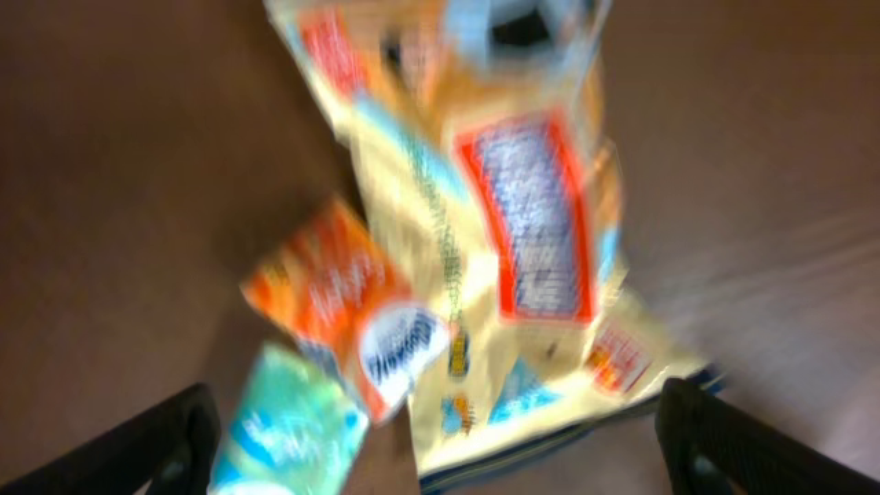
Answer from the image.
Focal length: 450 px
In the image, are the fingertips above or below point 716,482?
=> above
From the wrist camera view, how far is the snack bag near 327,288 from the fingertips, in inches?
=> 3.4 in
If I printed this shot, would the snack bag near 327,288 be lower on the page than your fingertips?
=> no
